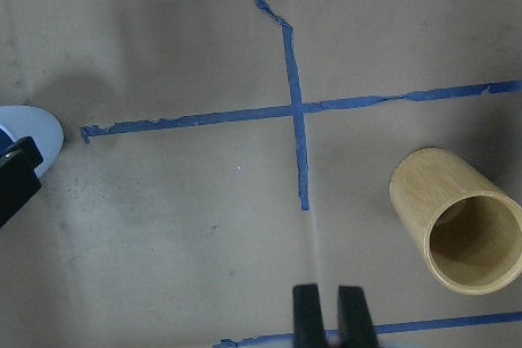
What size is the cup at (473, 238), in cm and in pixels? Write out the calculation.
Real size: about 14.5 cm
Endpoints: (399, 164), (514, 279)
Apparent size = sqrt((514 - 399)^2 + (279 - 164)^2) = 163 px
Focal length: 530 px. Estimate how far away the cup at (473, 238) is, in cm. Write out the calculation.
Distance from the camera = focal length * real size / apparent size = 530 * 14.5 / 163 = 47.1 cm
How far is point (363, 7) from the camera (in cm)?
47.8
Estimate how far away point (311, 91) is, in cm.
49.4
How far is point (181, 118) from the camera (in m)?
0.501
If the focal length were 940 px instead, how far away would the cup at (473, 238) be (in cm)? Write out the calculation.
Distance from the camera = focal length * real size / apparent size = 940 * 14.5 / 163 = 83.6 cm
